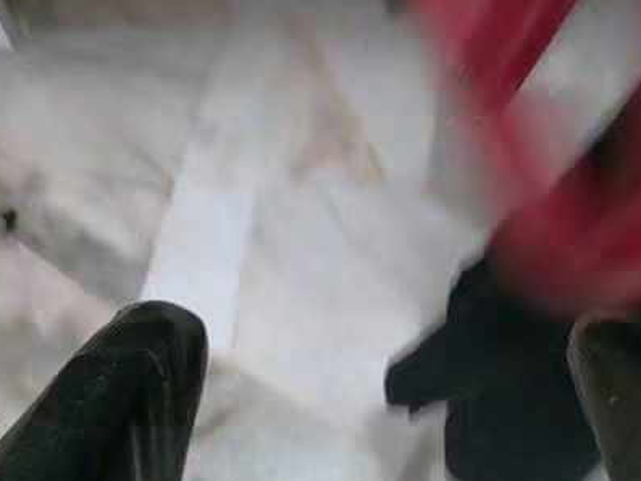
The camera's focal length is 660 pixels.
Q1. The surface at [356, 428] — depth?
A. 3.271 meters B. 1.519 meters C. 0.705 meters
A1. C. 0.705 meters

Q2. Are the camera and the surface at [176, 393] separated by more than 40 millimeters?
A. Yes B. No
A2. A. Yes

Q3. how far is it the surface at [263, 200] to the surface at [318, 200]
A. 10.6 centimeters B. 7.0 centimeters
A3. B. 7.0 centimeters

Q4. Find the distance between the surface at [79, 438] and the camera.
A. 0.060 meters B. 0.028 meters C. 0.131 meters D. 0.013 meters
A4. A. 0.060 meters

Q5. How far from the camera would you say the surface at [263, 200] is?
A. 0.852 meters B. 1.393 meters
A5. A. 0.852 meters

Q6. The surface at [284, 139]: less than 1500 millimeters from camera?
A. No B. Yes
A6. B. Yes

